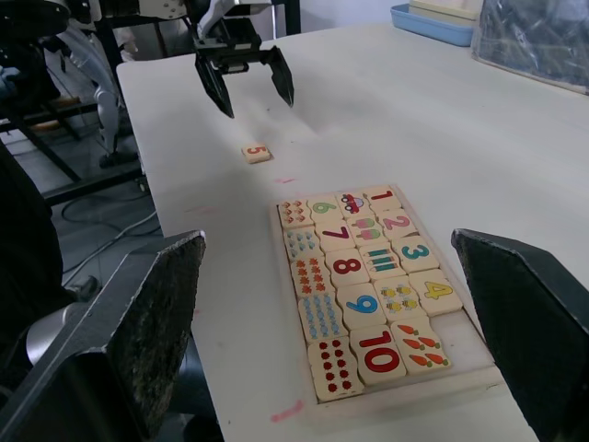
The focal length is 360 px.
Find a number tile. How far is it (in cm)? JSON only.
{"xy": [438, 296], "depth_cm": 25.2}
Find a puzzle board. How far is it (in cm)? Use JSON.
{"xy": [383, 324], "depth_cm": 23.8}
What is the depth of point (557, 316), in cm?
6.1
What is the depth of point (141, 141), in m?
0.464
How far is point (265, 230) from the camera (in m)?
0.320
